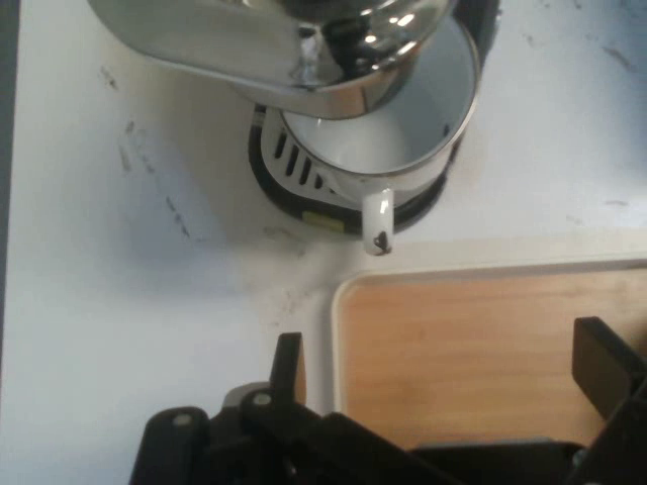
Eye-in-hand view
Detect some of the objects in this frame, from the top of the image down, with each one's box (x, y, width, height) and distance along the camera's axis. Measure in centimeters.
white enamel mug: [282, 17, 198, 238]; 26.6 cm
wooden tray: [333, 269, 314, 179]; 33.1 cm

